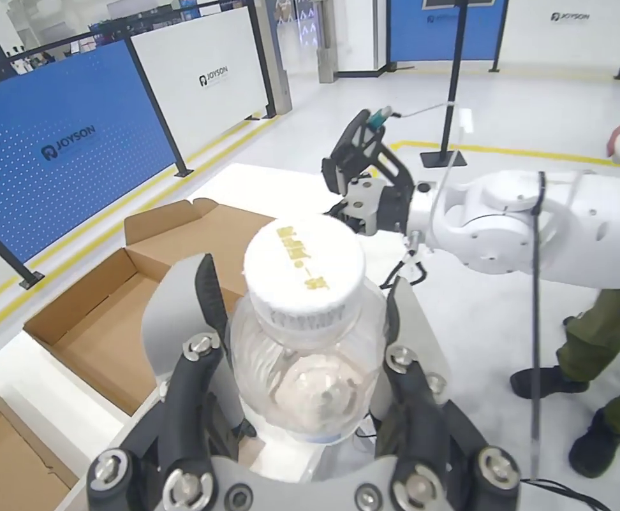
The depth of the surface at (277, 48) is 3.6 metres.
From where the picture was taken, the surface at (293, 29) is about 4.4 metres away.
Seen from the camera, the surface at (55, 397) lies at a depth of 0.4 metres.
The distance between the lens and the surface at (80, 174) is 2.2 metres.
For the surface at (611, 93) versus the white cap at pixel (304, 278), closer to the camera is the white cap at pixel (304, 278).
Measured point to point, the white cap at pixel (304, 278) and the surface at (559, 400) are 1.4 metres apart.
